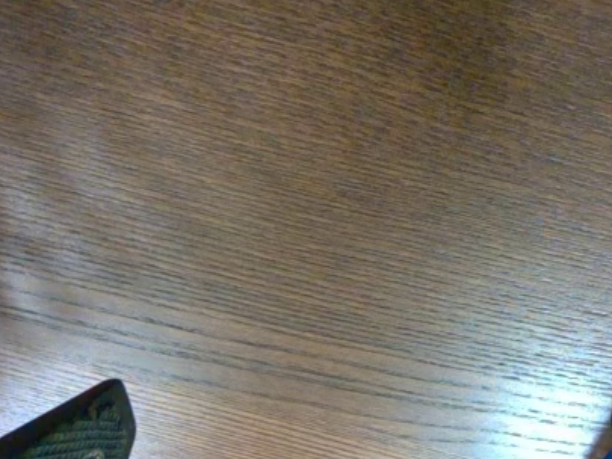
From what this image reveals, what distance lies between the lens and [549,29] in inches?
4.53

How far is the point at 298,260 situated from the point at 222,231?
25 mm

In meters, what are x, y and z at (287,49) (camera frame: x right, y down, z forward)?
(-0.004, -0.048, 0.131)

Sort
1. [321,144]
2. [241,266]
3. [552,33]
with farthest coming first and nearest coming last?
[241,266]
[321,144]
[552,33]

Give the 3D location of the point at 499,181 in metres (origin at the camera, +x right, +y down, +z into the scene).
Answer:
(0.054, -0.013, 0.132)

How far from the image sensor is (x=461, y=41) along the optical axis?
12.1cm

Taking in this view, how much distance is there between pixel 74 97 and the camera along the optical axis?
149 millimetres

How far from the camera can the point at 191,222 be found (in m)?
0.157

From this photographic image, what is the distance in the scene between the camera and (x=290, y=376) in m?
0.171

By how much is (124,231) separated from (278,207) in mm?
51

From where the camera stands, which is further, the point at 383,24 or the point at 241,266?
the point at 241,266

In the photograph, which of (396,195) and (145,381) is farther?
(145,381)

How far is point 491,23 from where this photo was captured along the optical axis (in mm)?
118

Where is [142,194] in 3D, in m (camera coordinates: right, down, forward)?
(-0.048, -0.011, 0.156)

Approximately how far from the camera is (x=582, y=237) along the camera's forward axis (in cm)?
13.2

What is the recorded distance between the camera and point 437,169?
13.4 centimetres

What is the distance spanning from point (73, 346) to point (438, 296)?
0.129m

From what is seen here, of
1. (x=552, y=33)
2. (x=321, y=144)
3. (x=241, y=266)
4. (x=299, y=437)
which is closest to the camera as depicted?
(x=552, y=33)

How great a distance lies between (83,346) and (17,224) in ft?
0.154

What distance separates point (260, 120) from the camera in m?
0.140

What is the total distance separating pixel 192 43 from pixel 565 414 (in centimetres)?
16.4

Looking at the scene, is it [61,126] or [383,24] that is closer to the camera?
[383,24]

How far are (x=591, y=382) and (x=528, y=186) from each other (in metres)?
0.072
